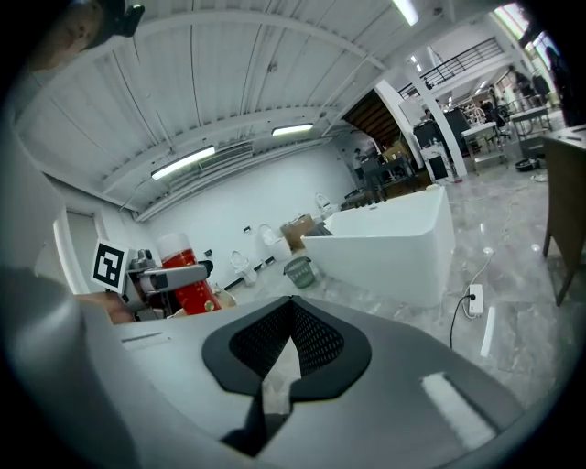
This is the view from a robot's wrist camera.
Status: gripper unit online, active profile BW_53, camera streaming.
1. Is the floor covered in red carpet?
No, the floor is shiny grey with a marbled look.
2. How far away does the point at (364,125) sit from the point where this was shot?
3.67 metres
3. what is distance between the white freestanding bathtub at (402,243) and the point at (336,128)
5.03 metres
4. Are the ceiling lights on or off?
They are on.
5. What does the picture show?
A wrist or gripper camera's view of a large white room with a white bathtub, a shiny grey floor, a red cylindrical object beside a black-and-white marker, and furniture in the background.
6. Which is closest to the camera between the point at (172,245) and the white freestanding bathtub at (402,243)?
the point at (172,245)
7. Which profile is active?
BW_53
